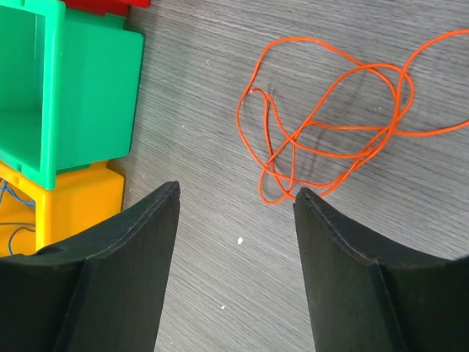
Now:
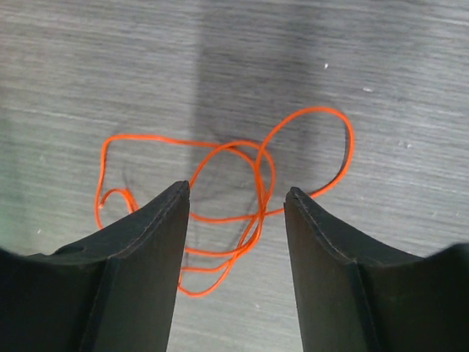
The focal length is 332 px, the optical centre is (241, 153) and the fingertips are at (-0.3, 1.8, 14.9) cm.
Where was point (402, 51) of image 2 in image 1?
out of view
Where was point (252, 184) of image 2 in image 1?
[386, 110]
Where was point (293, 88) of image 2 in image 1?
[454, 18]
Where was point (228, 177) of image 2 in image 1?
[363, 99]
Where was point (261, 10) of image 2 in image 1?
out of view
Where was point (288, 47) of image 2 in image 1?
out of view
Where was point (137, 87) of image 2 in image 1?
[306, 6]
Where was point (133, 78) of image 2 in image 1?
out of view
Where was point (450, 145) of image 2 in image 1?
out of view
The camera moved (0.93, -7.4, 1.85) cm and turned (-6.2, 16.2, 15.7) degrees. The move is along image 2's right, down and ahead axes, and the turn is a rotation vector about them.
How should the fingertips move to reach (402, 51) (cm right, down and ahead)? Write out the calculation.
Match in image 1: out of view, so can't triangulate
Depth by eye ≈ 14.1 cm
Right of the camera = (x − centre x) × depth ÷ focal length = (402 − 241) × 14.1 ÷ 332 = 6.8 cm
Down from the camera = (y − centre y) × depth ÷ focal length = (51 − 153) × 14.1 ÷ 332 = -4.3 cm
Offset = (right, down, depth) − fingertips = (6.8, -4.3, 14.1) − (-0.3, 1.8, 14.9) = (7.1, -6.1, -0.8) cm
Would closing now pinch that exact spot? no
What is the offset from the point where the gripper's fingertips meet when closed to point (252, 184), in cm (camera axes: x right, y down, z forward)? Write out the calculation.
Match in image 1: (386, 110)
Lens distortion: small
Corrected for the turn = (386, 110) rotated by (6.2, -16.2, -15.7) degrees = (267, 54)
Shift in y = 54 − 184 = -130 px
Pixels from centre = 54 − 153 = -99 px
Depth = (focal length × move down − pixels from centre × move ahead) ÷ shift = (332 × (-7.4) − (-99) × 1.85) ÷ (-130) = (-2456.8 − (-183.15)) ÷ (-130) = -2273.65 ÷ (-130) = 17.5 cm
Right of the camera = (x − centre x) × depth ÷ focal length = (252 − 241) × 17.5 ÷ 332 = 0.6 cm
Down from the camera = (y − centre y) × depth ÷ focal length = (184 − 153) × 17.5 ÷ 332 = 1.6 cm
Offset = (right, down, depth) − fingertips = (0.6, 1.6, 17.5) − (-0.3, 1.8, 14.9) = (0.9, -0.2, 2.6) cm
Would closing now pinch that exact spot? no
